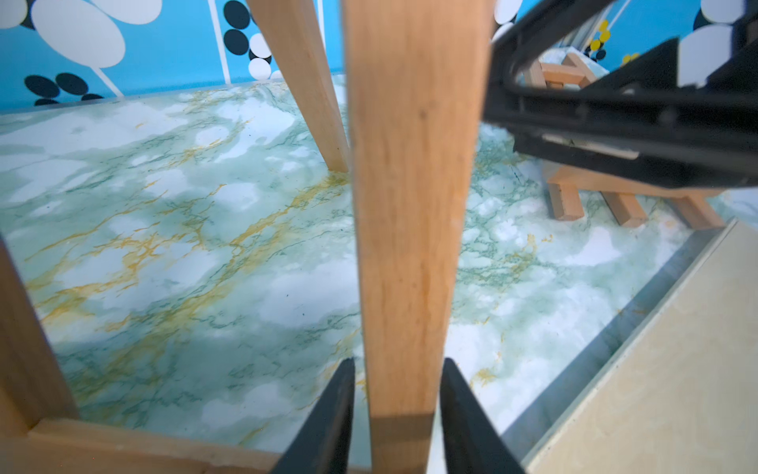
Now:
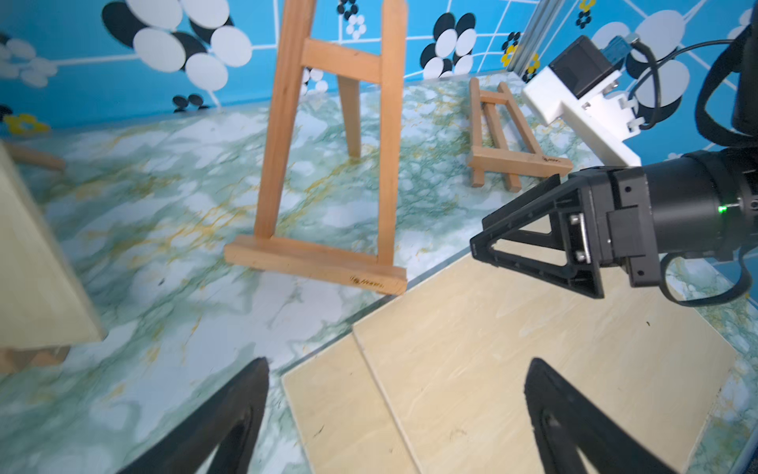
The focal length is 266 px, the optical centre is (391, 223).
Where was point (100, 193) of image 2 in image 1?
out of view
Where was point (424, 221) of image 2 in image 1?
[478, 300]
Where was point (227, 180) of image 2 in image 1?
[69, 227]
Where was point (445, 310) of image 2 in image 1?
out of view
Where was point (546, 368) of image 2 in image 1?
on the gripper
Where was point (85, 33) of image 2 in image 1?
out of view
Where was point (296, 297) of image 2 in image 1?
out of view
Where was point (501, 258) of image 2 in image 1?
moved
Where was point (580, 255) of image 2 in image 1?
moved
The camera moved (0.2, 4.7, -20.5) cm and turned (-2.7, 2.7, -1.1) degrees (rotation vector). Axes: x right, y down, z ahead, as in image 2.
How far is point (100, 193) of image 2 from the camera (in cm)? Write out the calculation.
Same point in image 1: out of view, so can't triangulate
Depth by eye ≈ 33.3 cm
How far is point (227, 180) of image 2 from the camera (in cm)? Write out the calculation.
Same point in image 1: (69, 227)
Lens distortion: small
Without the rotation = (69, 227) rotated by (2.7, -2.7, 1.1) degrees = (36, 208)
Parallax in x = 36 - 227 = -191 px
Pixels from centre = 36 - 391 = -355 px
Depth = (focal length × move right - pixels from centre × move ahead) / parallax = (266 × 0.2 - (-355) × (-20.5)) / (-191) = (53.2 - 7277.5) / (-191) = -7224.3 / (-191) = 37.8 cm
